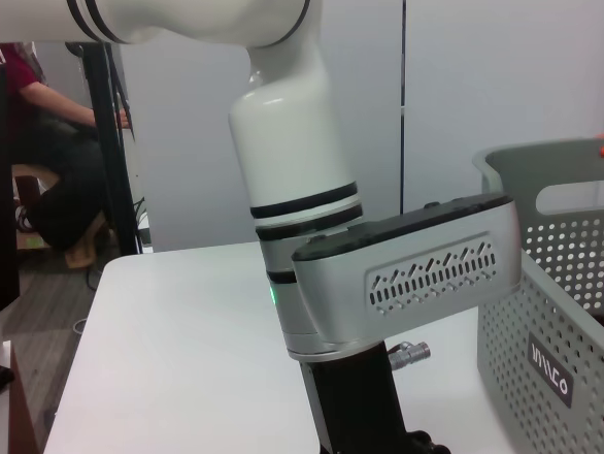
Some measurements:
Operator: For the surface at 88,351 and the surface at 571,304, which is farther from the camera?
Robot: My answer is the surface at 88,351.
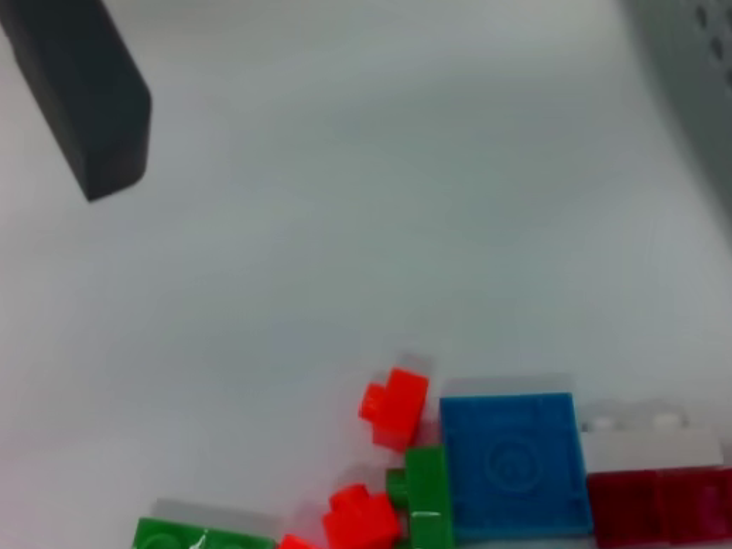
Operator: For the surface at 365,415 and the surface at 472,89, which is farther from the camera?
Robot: My answer is the surface at 472,89.
